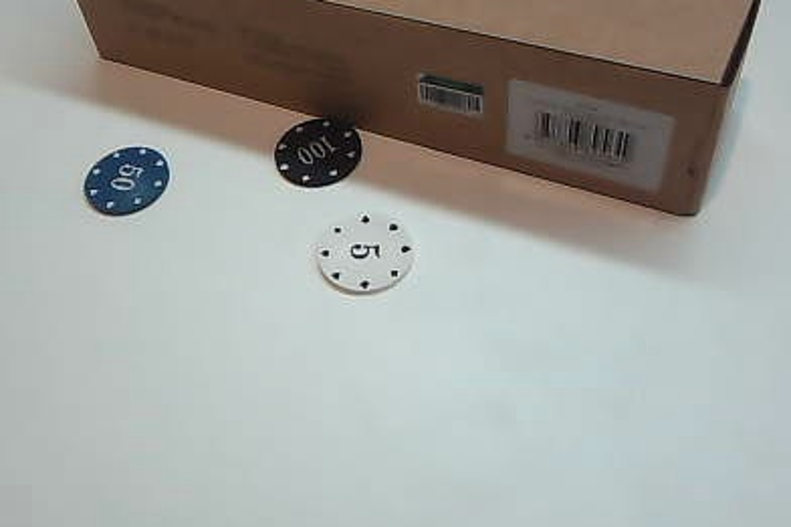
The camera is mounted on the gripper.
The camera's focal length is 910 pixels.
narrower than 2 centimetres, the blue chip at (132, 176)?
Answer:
no
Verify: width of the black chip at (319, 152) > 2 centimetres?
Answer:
yes
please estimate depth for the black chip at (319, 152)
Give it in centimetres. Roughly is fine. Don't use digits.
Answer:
forty centimetres
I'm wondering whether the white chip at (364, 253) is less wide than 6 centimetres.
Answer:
yes
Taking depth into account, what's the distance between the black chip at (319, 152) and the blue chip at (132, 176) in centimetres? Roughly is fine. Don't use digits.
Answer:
nine centimetres
